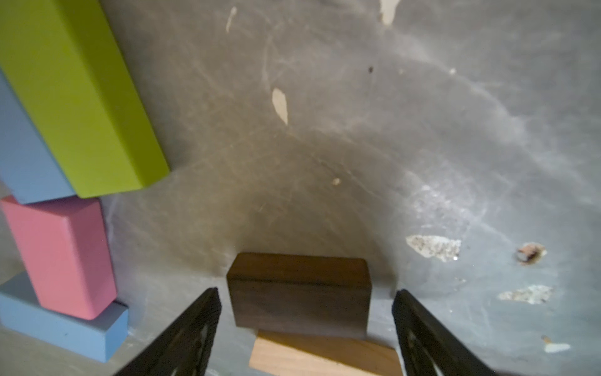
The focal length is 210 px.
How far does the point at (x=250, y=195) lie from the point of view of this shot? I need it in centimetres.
8.9 cm
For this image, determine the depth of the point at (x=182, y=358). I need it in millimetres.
74 mm
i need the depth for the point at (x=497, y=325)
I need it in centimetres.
10.1 cm
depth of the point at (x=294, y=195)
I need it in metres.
0.087 m
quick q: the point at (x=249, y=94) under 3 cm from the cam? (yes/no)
no
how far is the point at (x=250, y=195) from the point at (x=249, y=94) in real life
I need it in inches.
1.5 in
